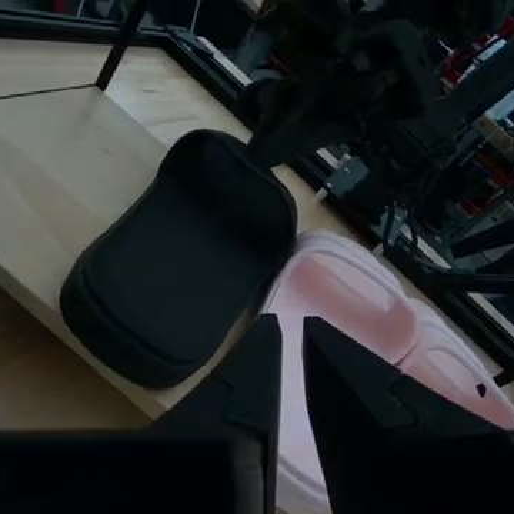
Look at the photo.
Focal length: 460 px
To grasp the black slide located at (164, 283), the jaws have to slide left.
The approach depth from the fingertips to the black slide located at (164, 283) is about 0.113 m.
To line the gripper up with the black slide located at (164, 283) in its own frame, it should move 0.052 m left and 0.032 m down.
